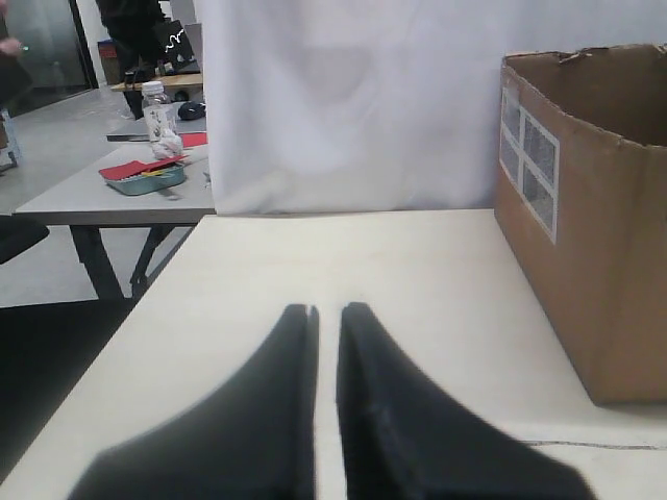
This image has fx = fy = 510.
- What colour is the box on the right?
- Brown
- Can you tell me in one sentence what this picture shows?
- A robot gripper's dark, blurry fingers reach over a mostly empty pale tabletop, with a cardboard box on the right, a white sheet behind, and other tables in the background.
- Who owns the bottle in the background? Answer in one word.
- Unknown
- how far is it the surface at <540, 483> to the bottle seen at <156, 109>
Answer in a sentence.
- The surface at <540, 483> and the bottle seen at <156, 109> are 1043 millimetres apart.
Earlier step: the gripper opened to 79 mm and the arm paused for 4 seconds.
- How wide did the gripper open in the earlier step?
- 79 mm
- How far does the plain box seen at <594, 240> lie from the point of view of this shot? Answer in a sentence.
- The distance from the camera to the plain box seen at <594, 240> is 348 millimetres.
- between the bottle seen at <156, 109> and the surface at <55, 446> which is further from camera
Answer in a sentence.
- Out of the bottle seen at <156, 109> and the surface at <55, 446>, the one further from the camera is the bottle seen at <156, 109>.
